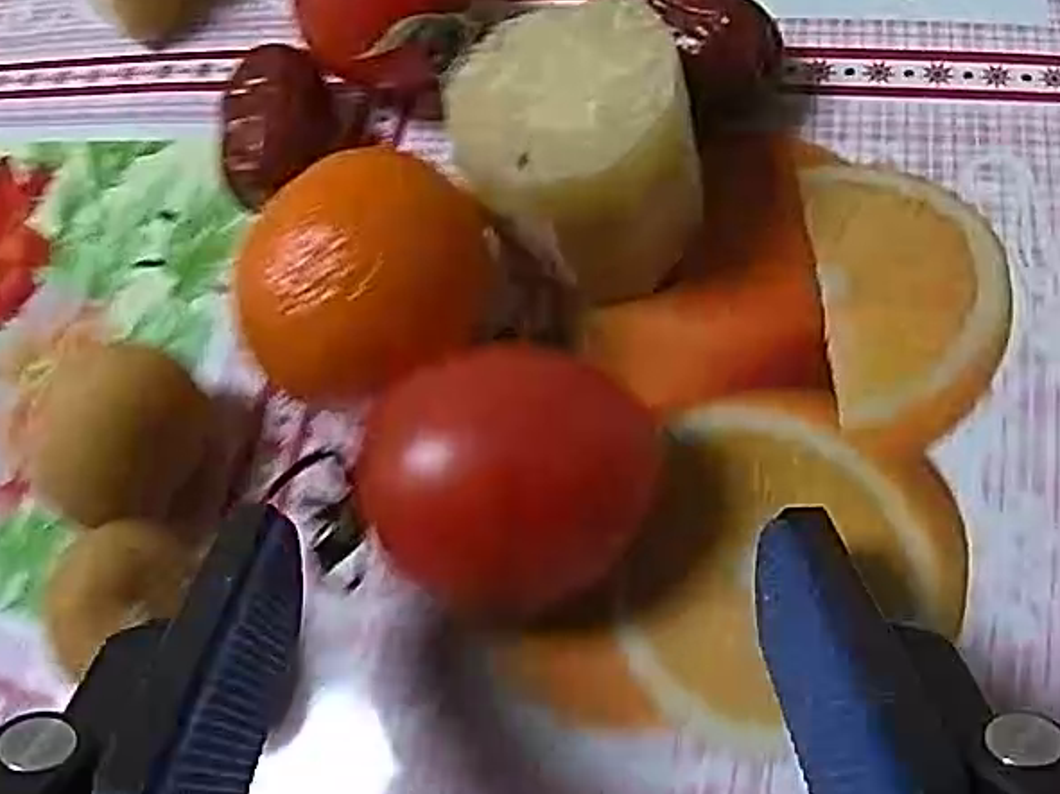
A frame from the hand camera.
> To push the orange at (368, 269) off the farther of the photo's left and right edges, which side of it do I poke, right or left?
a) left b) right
a
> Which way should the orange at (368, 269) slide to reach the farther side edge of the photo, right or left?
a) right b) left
a
